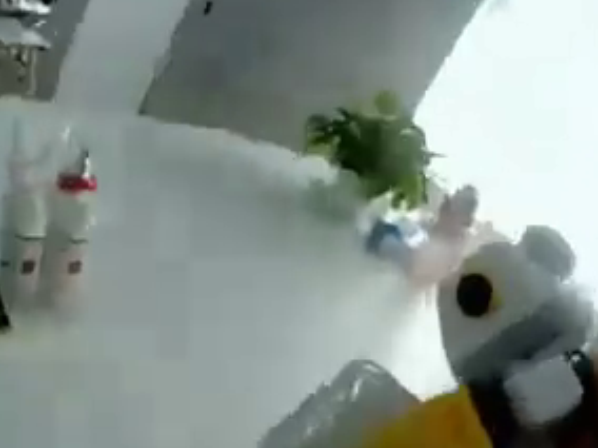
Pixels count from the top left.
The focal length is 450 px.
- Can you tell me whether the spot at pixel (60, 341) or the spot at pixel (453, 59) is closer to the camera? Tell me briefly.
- It looks like the spot at pixel (60, 341) is nearer.
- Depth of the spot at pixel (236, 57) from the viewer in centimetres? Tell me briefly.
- Maybe 315 centimetres.
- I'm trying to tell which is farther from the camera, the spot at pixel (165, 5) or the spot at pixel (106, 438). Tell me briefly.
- The spot at pixel (165, 5), by depth.
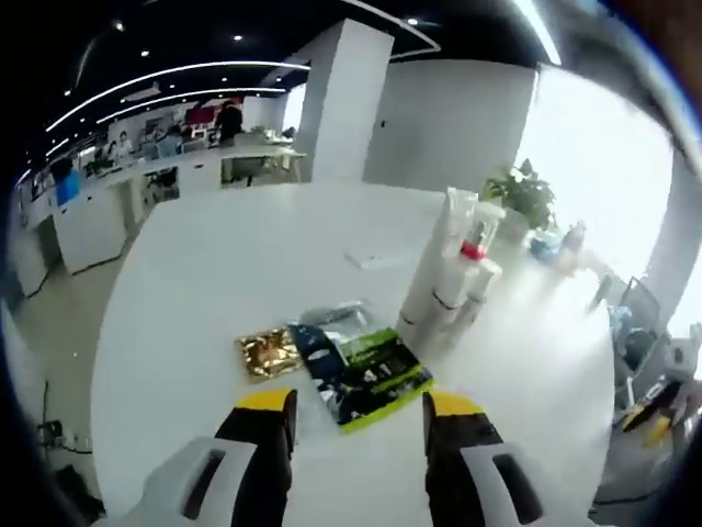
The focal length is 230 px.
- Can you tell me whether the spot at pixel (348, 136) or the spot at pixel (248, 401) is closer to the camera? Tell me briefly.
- It looks like the spot at pixel (248, 401) is nearer.
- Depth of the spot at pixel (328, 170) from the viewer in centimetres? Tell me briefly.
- Maybe 235 centimetres.
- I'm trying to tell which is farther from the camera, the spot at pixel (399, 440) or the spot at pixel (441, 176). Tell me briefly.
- The spot at pixel (441, 176), by depth.
